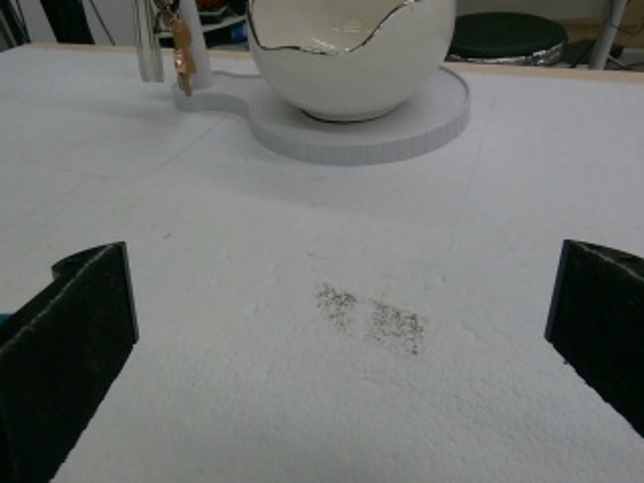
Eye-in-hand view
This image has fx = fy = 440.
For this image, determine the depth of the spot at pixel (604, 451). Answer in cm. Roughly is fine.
15 cm from the camera.

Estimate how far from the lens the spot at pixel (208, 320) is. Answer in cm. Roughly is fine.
About 19 cm from the camera.

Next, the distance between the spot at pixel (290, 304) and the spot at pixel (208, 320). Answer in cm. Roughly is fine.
Looks like 4 cm.

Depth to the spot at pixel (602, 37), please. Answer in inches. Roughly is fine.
The depth is 63 in.

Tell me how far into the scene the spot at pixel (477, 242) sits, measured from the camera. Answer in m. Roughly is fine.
Looks like 0.22 m.

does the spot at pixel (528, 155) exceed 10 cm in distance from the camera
yes

